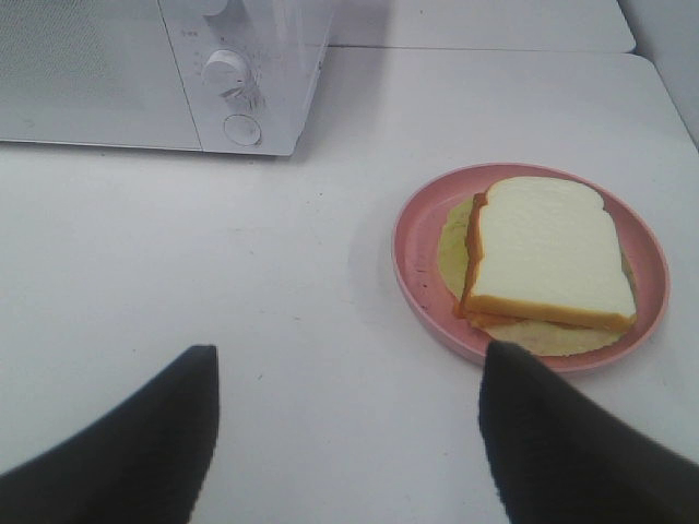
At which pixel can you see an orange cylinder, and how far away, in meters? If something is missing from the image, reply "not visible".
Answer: not visible
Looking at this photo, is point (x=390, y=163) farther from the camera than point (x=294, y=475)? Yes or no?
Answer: yes
